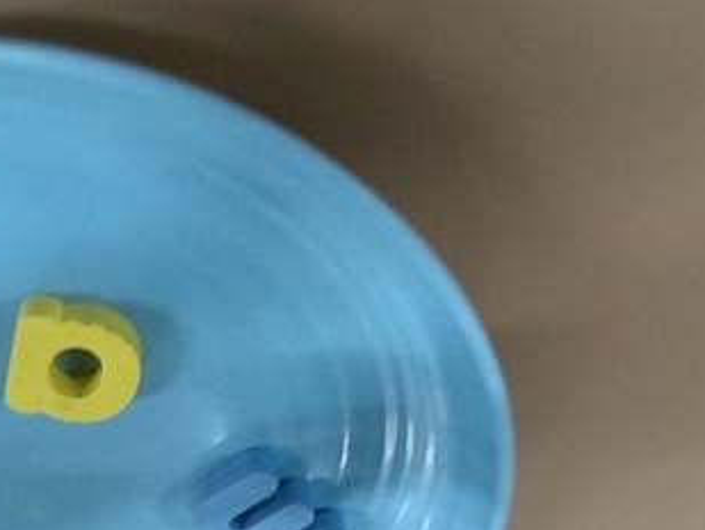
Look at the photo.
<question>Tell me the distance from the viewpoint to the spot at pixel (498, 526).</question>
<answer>Relative to the camera, the spot at pixel (498, 526) sits at a depth of 0.183 m.</answer>
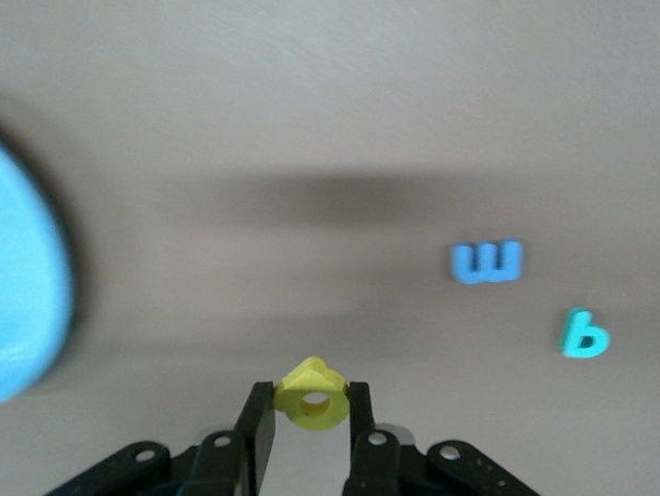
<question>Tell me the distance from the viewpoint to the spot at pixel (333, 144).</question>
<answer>Relative to the camera, the spot at pixel (333, 144) sits at a depth of 0.221 m.</answer>
